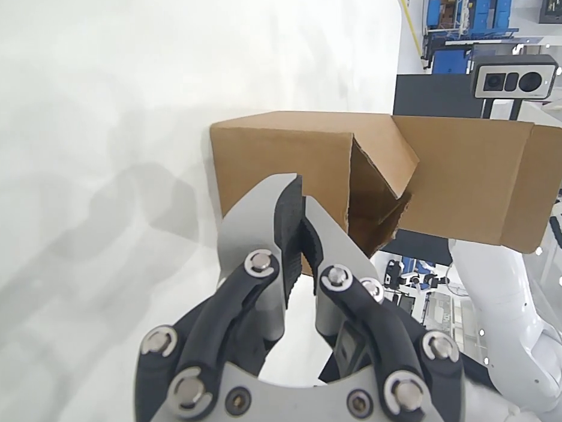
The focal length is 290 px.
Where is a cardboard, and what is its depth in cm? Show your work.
Pixel: (484, 181)
Edge pixels: (216, 178), (557, 192)
Apparent span = sqrt((557 - 216)^2 + (192 - 178)^2) = 341 px
Real span ≈ 19.4 cm
Depth = focal length * real span / apparent span = 290 * 19.4 / 341 = 16.5 cm
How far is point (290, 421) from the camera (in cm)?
5.4
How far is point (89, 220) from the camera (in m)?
0.110
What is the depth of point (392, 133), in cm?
17.2
